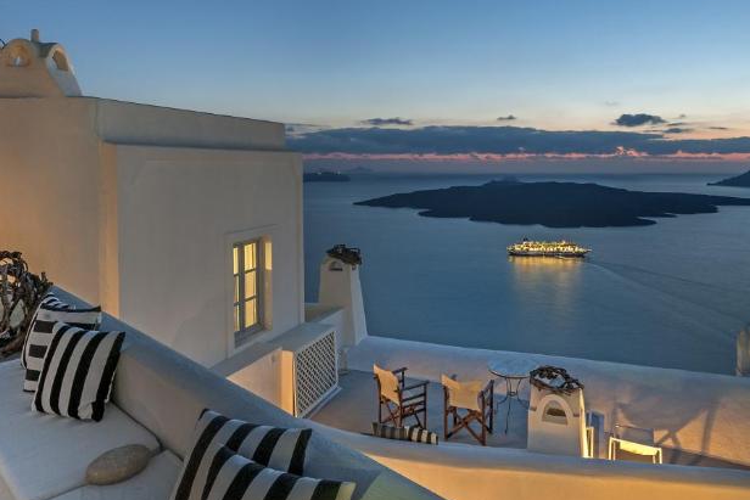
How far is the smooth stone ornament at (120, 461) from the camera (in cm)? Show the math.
Endpoints: (84, 475), (156, 452)
Actual size ~ 27.5 cm
Size in pixels = sqrt((156 - 84)**2 + (475 - 452)**2) = 76 px
Focal length ~ 510 px
Depth = focal length * actual size / size in pixels = 510 * 27.5 / 76 = 184.5 cm
